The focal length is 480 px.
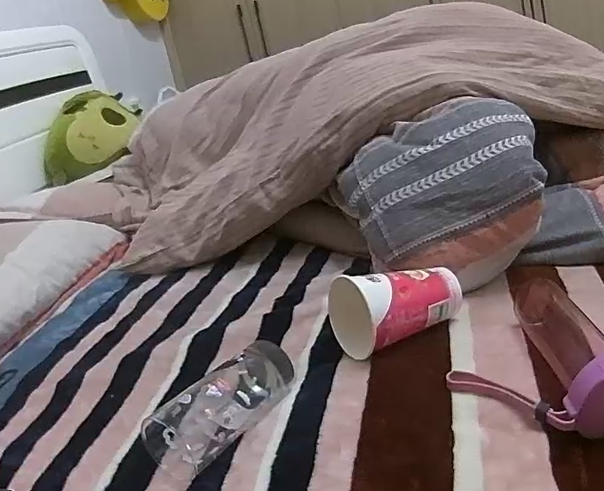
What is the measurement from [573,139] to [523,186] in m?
0.353

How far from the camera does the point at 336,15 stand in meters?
2.011

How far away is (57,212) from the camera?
89.8 cm

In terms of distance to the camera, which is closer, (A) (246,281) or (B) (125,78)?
(A) (246,281)

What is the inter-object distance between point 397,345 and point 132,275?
0.471 meters

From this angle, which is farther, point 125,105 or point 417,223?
point 125,105

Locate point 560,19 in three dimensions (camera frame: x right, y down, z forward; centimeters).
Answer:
(117.1, -107.8, 175.9)

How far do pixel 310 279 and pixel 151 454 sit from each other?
34.6 centimetres

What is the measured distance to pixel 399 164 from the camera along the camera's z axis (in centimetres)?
56.6

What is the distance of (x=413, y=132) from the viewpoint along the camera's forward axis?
57.6 cm

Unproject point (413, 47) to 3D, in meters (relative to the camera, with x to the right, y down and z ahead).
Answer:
(0.180, -0.318, 0.697)

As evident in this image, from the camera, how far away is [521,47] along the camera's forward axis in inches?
27.16

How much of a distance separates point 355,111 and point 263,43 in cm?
171.9

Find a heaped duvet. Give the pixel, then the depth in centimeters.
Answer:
(371, 116), 62.2 centimeters

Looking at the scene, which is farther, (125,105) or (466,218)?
(125,105)

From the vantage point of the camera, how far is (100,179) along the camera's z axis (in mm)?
1185

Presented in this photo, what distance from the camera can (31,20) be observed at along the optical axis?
53.12 inches

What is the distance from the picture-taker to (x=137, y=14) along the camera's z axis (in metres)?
1.939
